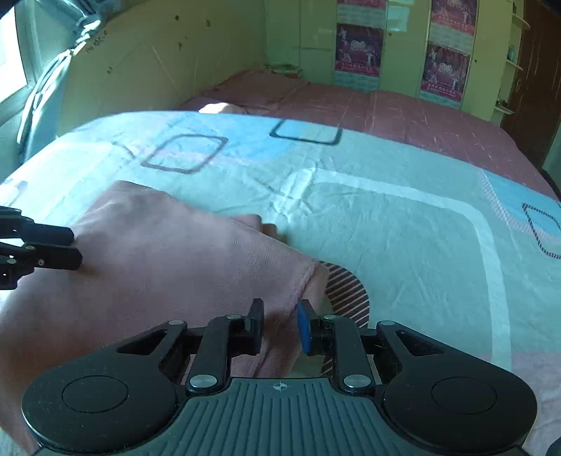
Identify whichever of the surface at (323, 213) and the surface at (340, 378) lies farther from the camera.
the surface at (323, 213)
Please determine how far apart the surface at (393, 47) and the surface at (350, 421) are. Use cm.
232.9 centimetres
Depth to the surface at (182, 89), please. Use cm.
109.2 centimetres
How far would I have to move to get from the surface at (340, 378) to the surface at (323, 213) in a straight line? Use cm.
20.6 centimetres
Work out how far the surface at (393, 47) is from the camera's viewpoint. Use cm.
150.2 centimetres
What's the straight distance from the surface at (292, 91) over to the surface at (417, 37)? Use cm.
120.2 centimetres
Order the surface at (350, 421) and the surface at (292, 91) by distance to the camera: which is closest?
the surface at (350, 421)
